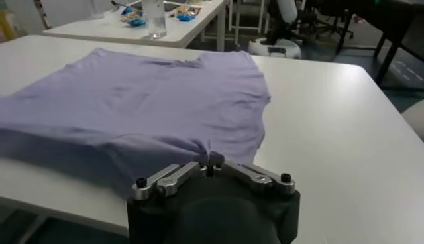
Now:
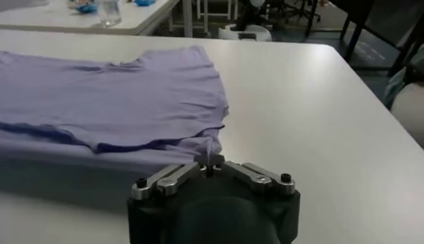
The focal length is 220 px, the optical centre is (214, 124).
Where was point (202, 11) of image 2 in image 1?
[233, 24]
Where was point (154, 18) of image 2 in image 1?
[193, 32]
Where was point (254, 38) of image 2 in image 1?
[284, 52]
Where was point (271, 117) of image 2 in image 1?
[300, 128]
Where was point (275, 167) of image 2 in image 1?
[301, 170]
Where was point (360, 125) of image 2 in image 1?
[382, 142]
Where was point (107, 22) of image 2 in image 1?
[154, 35]
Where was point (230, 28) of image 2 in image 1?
[261, 42]
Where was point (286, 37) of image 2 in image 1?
[316, 53]
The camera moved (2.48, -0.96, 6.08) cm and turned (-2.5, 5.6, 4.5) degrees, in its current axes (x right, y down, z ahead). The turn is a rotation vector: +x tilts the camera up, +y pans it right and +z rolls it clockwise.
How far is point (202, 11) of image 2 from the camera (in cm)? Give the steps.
Same point in image 1: (233, 24)
Lens distortion: small
With the camera's turn undone = (233, 24) rotated by (2.5, -5.6, -4.5) degrees = (203, 12)
Parallax in x = 203 - 202 = 1 px, too small to triangulate
Depth by eye: about 377.9 cm
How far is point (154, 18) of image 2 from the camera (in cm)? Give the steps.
Same point in image 1: (193, 32)
Lens distortion: small
With the camera's turn undone = (193, 32) rotated by (2.5, -5.6, -4.5) degrees = (163, 22)
Parallax in x = 163 - 154 = 9 px, too small to triangulate
Depth by eye: about 87.1 cm
